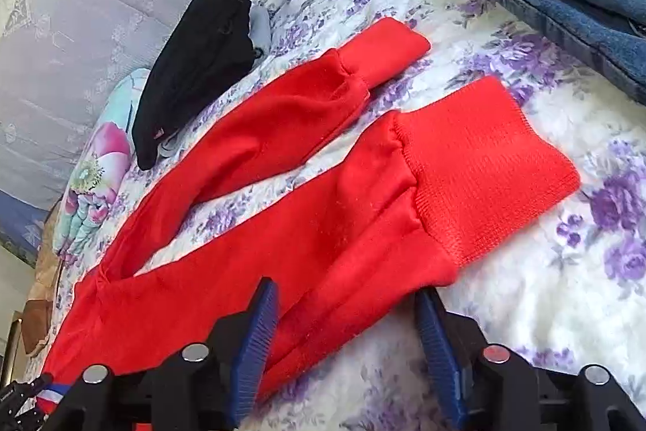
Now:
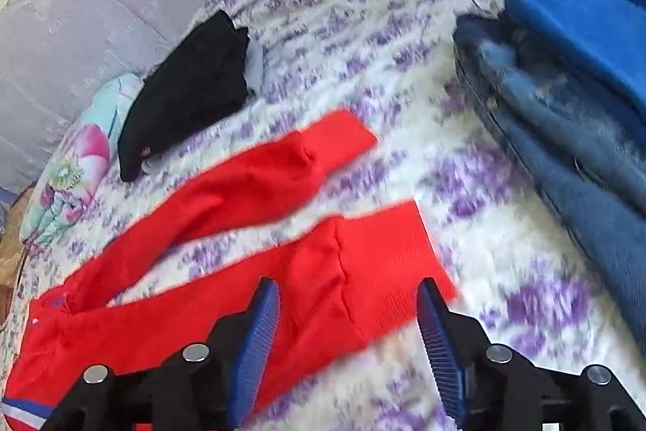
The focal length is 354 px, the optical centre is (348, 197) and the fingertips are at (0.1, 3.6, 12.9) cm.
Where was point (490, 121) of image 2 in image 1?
[519, 3]
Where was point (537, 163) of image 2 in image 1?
[589, 30]
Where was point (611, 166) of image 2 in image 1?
out of view
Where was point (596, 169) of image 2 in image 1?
out of view
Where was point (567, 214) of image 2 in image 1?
[644, 77]
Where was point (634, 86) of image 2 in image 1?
out of view
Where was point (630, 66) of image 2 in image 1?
out of view
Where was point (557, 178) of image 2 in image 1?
[617, 41]
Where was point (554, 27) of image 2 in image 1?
out of view
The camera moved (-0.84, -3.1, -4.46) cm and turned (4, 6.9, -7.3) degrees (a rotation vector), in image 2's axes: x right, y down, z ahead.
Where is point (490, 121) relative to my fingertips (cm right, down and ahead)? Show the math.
In image 1: (519, 3)
Lens distortion: too large to triangulate
Depth ≈ 21.4 cm
Right of the camera ≈ 9.3 cm
Down from the camera ≈ -4.9 cm
From the fingertips = (right, down, depth) - fingertips = (9.3, -4.9, 21.4) - (0.1, 3.6, 12.9) = (9.2, -8.5, 8.5) cm
Would the fingertips close on that exact spot? no
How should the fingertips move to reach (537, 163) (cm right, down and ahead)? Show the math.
In image 1: (589, 30)
Lens distortion: too large to triangulate
Depth ≈ 16.8 cm
Right of the camera ≈ 10.1 cm
Down from the camera ≈ -1.8 cm
From the fingertips = (right, down, depth) - fingertips = (10.1, -1.8, 16.8) - (0.1, 3.6, 12.9) = (10.0, -5.4, 3.9) cm
Would the fingertips close on that exact spot? no
